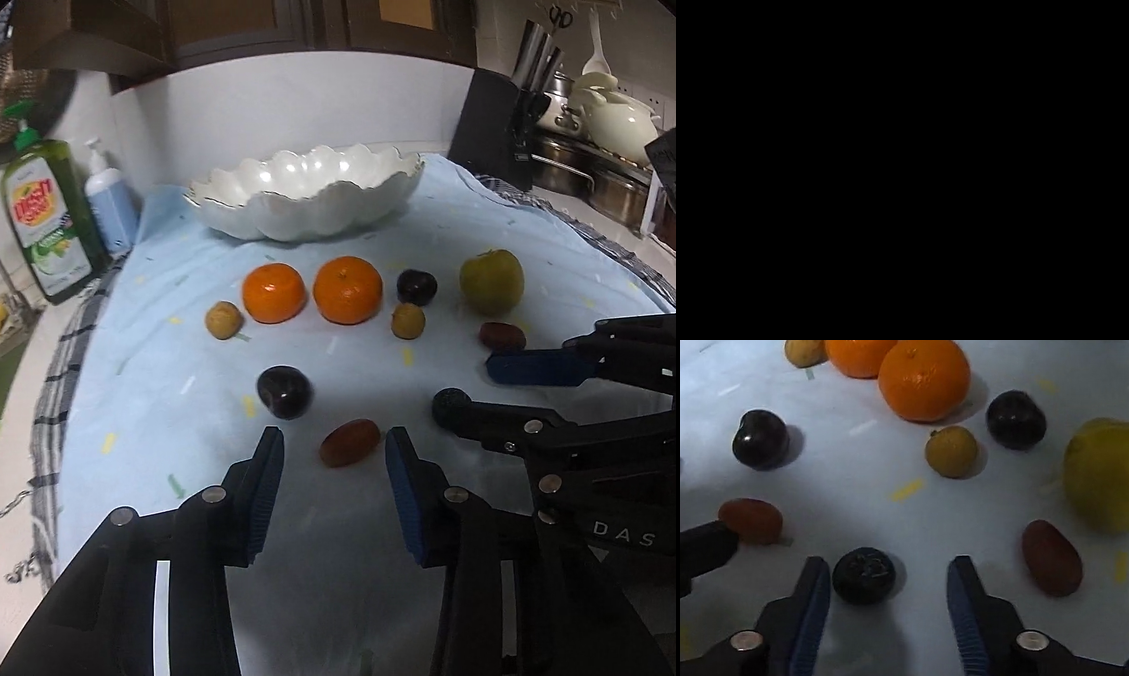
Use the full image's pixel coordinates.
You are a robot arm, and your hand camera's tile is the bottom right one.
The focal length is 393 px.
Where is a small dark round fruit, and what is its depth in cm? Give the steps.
Location: (866, 574)
Edge pixels: (864, 547), (864, 606)
Apparent size = 606 - 547 = 59 px
Actual size ≈ 2.1 cm
Distance = focal length × actual size / apparent size = 393 × 2.1 / 59 = 14.0 cm
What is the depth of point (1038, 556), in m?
0.132
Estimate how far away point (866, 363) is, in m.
0.215
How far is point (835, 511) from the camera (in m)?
0.162
